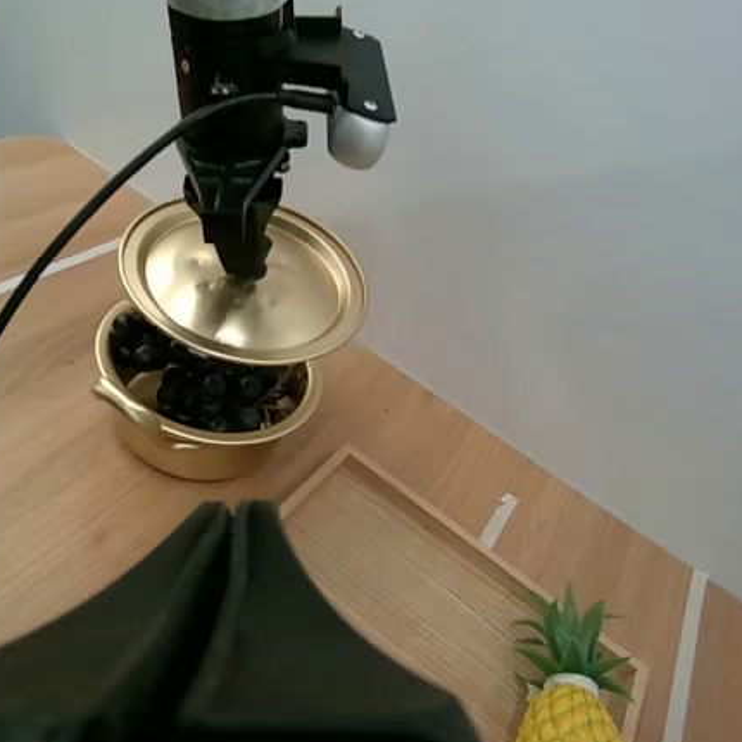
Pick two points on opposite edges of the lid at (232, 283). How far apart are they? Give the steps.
Physical span ≈ 16.2 cm
Edge pixels: (121, 276), (367, 293)
Span in the image = sqrt((367 - 121)^2 + (293 - 276)^2) = 247 px
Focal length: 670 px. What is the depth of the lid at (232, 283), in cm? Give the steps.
Distance = focal length * physical span / span in the image = 670 * 16.2 / 247 = 43.9 cm
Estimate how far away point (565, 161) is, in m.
0.492
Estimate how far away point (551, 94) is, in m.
0.479
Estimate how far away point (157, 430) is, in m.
0.411
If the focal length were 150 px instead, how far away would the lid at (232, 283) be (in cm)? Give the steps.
Distance = focal length * physical span / span in the image = 150 * 16.2 / 247 = 9.8 cm
